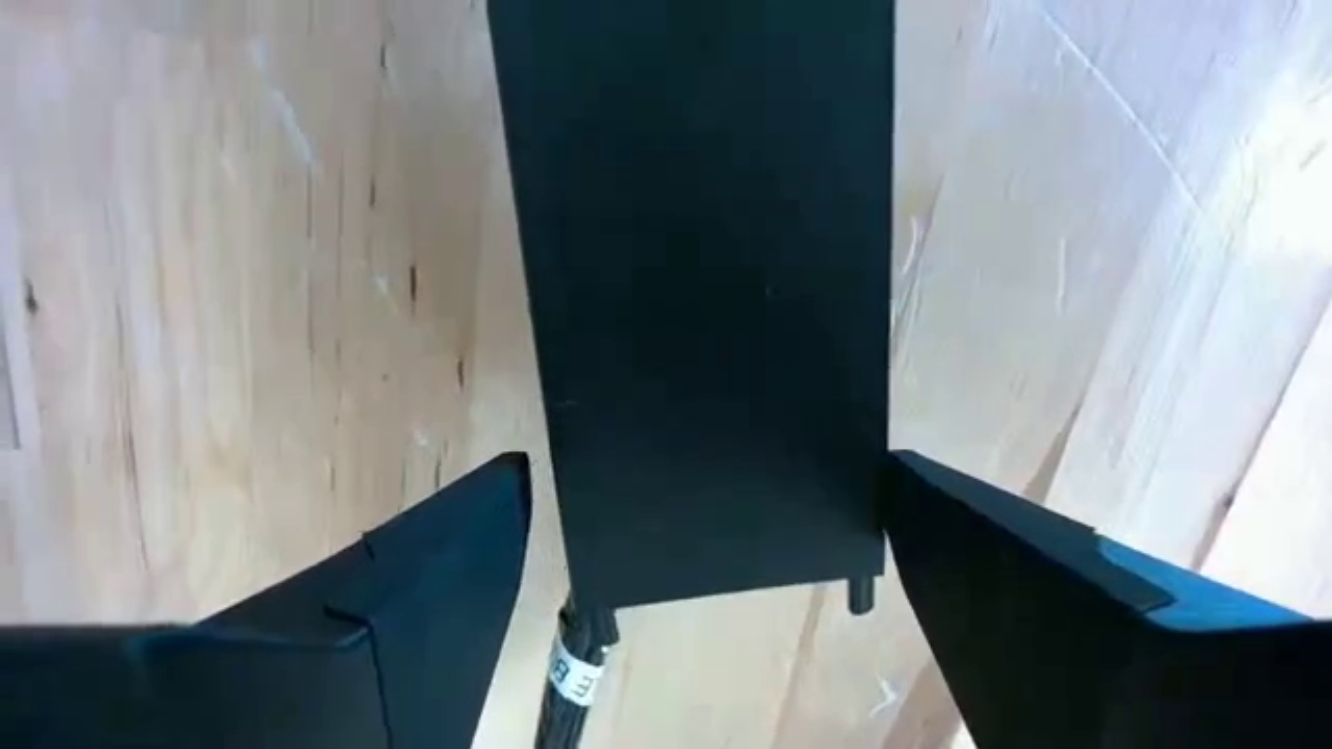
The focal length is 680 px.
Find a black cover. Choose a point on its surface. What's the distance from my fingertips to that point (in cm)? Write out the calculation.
Where the fingertips would meet: at (733, 492), depth ~ 10.9 cm
Black cover: at (700, 107), depth ~ 9.0 cm
Forward = object depth - fingertip depth = 9.0 - 10.9 = -1.9 cm
Right of the fingertips ~ -0.6 cm
Down from the fingertips ~ -5.4 cm
Distance = sqrt(forward**2 + right**2 + down**2) = sqrt((-1.9)**2 + (-0.6)**2 + (-5.4)**2) = 5.8 cm
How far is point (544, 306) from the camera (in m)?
0.10
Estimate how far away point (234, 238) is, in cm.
13.1
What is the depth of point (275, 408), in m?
0.14
